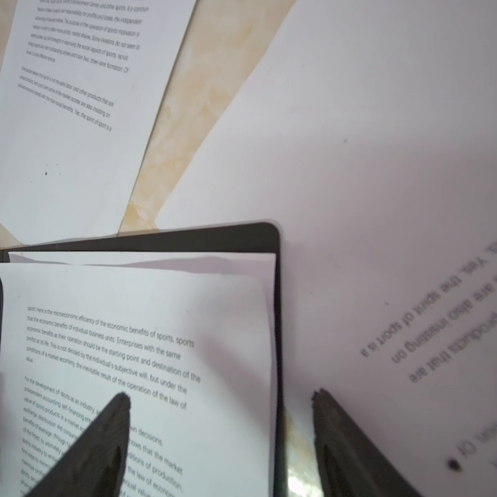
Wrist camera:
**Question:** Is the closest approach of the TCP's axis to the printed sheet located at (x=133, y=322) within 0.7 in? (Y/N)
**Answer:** N.

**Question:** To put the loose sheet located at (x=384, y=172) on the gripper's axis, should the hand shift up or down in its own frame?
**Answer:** Up.

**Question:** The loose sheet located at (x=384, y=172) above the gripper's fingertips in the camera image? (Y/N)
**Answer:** Y.

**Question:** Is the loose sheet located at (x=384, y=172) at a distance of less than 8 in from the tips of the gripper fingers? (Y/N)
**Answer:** Y.

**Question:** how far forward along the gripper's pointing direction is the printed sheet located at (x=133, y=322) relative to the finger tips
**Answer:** ~0.050 m.

